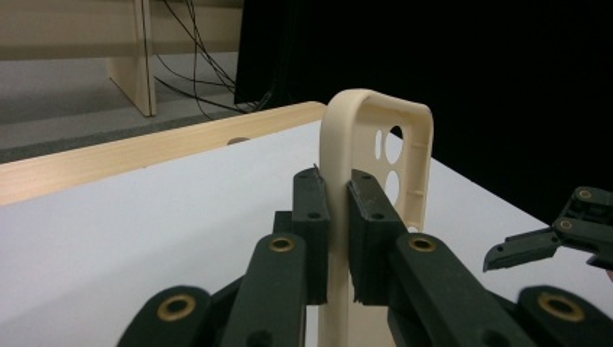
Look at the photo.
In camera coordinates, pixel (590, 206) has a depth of 17.6 cm.
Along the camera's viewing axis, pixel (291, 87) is 146.3 cm out.
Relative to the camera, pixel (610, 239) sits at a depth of 16.6 cm.
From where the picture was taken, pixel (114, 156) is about 40.0 cm away.
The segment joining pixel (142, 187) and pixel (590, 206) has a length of 37.8 cm.
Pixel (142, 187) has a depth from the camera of 34.1 cm.
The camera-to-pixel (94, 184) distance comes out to 33.1 cm.
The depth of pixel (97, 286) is 24.7 cm.
